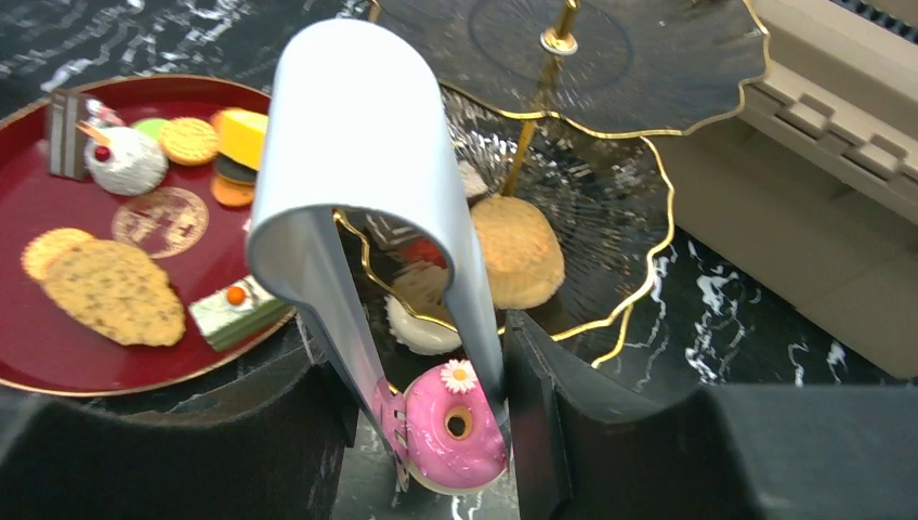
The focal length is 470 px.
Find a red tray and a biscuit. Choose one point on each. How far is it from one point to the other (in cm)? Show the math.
Red tray: at (58, 360), depth ~ 32.4 cm
Biscuit: at (106, 284), depth ~ 33.2 cm
Difference in the image plane ~ 5.9 cm
Depth difference = 33.2 - 32.4 = 0.8 cm
Distance = sqrt(difference in the image plane**2 + depth difference**2) = sqrt(5.9**2 + 0.8**2) = 6.0 cm
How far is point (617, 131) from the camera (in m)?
0.154
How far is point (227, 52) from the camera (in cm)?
50.2
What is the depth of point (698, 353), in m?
0.412
